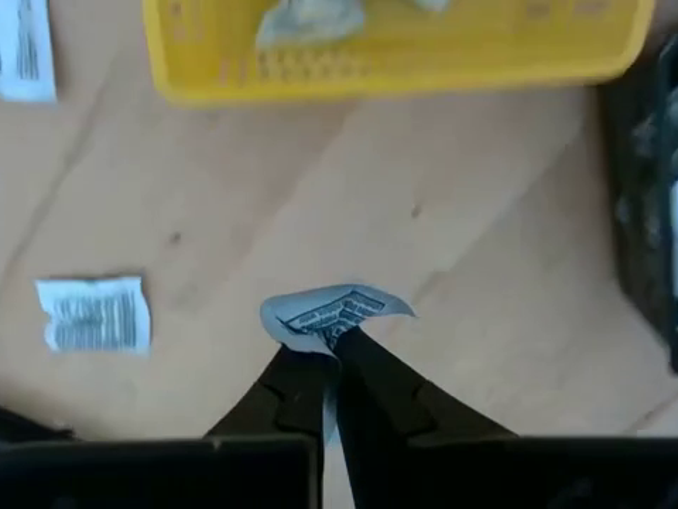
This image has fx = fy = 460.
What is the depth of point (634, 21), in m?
0.138
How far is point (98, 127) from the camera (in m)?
0.195
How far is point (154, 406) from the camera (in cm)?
26.6
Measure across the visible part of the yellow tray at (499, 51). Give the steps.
Real size ~ 15.0 cm
Opposite edges: (150, 52), (639, 52)
Apparent size = 639 - 150 = 489 px
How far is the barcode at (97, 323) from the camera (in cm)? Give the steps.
Real size ~ 3.9 cm
Opposite edges: (56, 327), (135, 321)
Apparent size = sqrt((135 - 56)**2 + (327 - 321)**2) = 79 px
Distance from the camera = focal length * real size / apparent size = 460 * 3.9 / 79 = 22.7 cm
